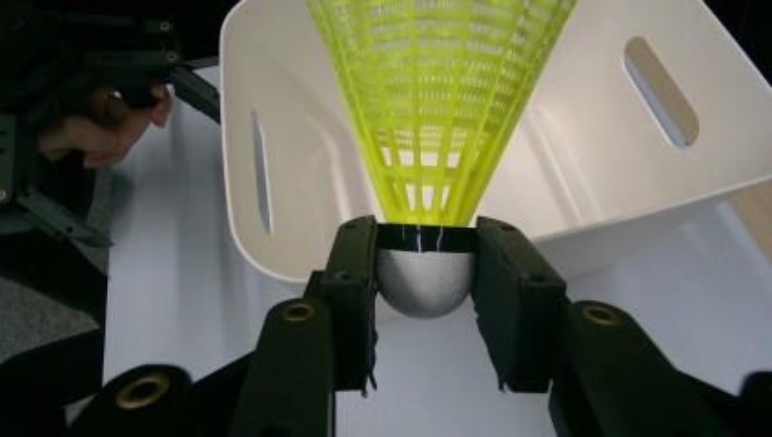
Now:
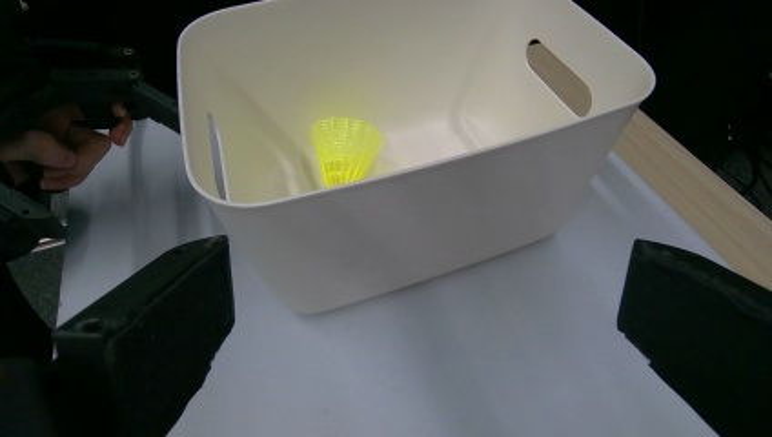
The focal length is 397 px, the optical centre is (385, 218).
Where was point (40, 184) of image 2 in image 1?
[83, 163]
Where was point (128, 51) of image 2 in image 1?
[165, 26]
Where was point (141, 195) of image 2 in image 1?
[182, 165]
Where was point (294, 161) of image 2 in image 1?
[339, 142]
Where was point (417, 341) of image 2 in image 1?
[452, 359]
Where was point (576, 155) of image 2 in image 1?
[666, 218]
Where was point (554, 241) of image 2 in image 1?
[610, 265]
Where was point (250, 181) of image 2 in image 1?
[293, 172]
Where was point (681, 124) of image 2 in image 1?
out of view
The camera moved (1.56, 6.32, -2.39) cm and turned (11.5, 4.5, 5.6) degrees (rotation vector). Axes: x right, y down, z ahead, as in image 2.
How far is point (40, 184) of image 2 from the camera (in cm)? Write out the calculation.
In image 1: (83, 163)
Lens distortion: small
With the camera's turn undone = (83, 163) rotated by (-11.5, -4.5, -5.6) degrees = (30, 275)
Shift in y = 275 - 184 = 91 px
Pixels from centre = 275 - 218 = 57 px
Depth = (focal length * move down - pixels from centre * move ahead) / shift = (397 * 6.32 - 57 * (-2.39)) / 91 = (2509.04 - (-136.23)) / 91 = 2645.27 / 91 = 29.1 cm
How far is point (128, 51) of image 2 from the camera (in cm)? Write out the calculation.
In image 1: (165, 26)
Lens distortion: small
With the camera's turn undone = (165, 26) rotated by (-11.5, -4.5, -5.6) degrees = (125, 133)
Shift in y = 133 - 51 = 82 px
Pixels from centre = 133 - 218 = -85 px
Depth = (focal length * move down - pixels from centre * move ahead) / shift = (397 * 6.32 - (-85) * (-2.39)) / 82 = (2509.04 - 203.15) / 82 = 2305.89 / 82 = 28.1 cm
